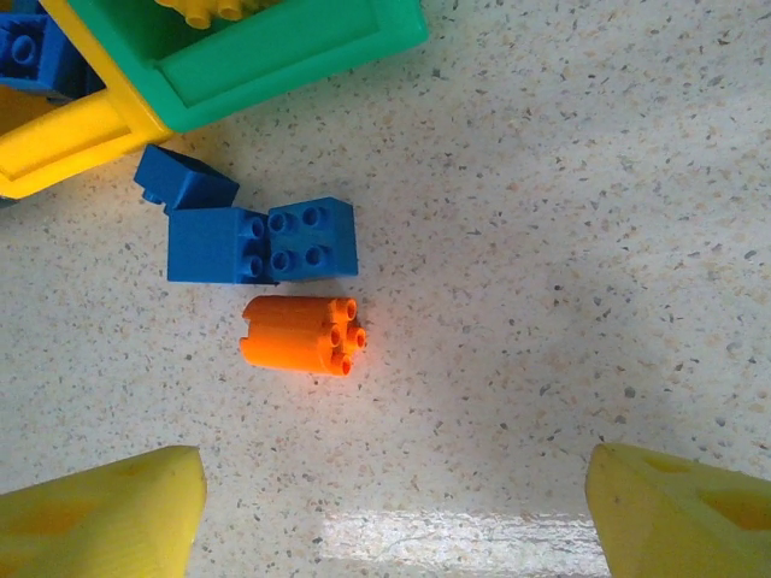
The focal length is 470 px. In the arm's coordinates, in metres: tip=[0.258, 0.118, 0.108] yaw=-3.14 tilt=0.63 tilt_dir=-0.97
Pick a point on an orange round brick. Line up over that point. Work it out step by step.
Orange round brick: at (302, 336)
Spot straight below the gripper: (490, 392)
Error right in the picture ≈ -0.065 m
Error up in the picture ≈ 0.023 m
Picture right, in the arm's axes = (cos(yaw), sin(yaw)) = (cos(-3.14), sin(-3.14)) = (-1.000, -0.002)
Picture up, in the arm's axes = (-sin(yaw), cos(yaw)) = (0.002, -1.000)
Move = error right × picture right + error up × picture up = -0.065 × (-1.000, -0.002) + 0.023 × (0.002, -1.000) = (0.065, -0.023) m
New position = tip + move = (0.258, 0.118) + (0.065, -0.023) = (0.323, 0.095) m
Length of the move = √(0.065² + (-0.023)²) = 0.069 m
Lined up before moving (within 0.02 m)? 0.069 ≥ 0.02, so no
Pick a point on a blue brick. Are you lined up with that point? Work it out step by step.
Blue brick: at (24, 49)
Spot straight below the gripper: (490, 392)
Error right in the picture ≈ -0.206 m
Error up in the picture ≈ 0.158 m
Picture right, in the arm's axes = (cos(yaw), sin(yaw)) = (cos(-3.14), sin(-3.14)) = (-1.000, -0.002)
Picture up, in the arm's axes = (-sin(yaw), cos(yaw)) = (0.002, -1.000)
Move = error right × picture right + error up × picture up = -0.206 × (-1.000, -0.002) + 0.158 × (0.002, -1.000) = (0.206, -0.158) m
New position = tip + move = (0.258, 0.118) + (0.206, -0.158) = (0.464, -0.040) m
Length of the move = √(0.206² + (-0.158)²) = 0.260 m
Lined up (within 0.02 m)? 0.260 ≥ 0.02, so no
